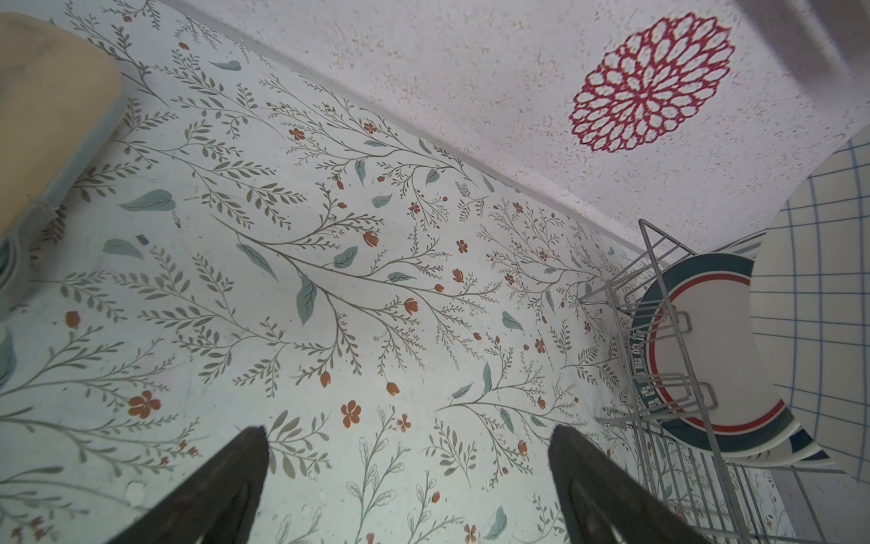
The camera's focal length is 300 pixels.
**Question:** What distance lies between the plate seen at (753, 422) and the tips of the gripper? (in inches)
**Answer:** About 15 in.

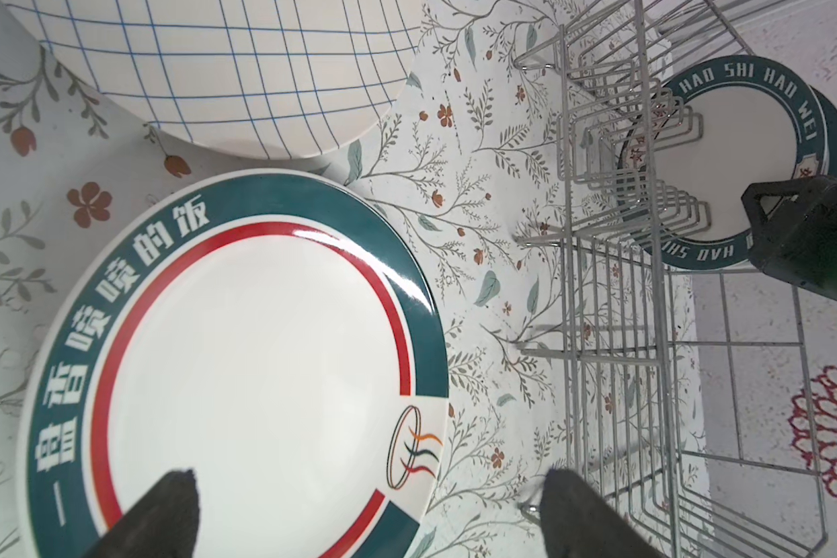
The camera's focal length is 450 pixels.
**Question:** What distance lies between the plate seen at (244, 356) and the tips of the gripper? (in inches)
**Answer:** About 5 in.

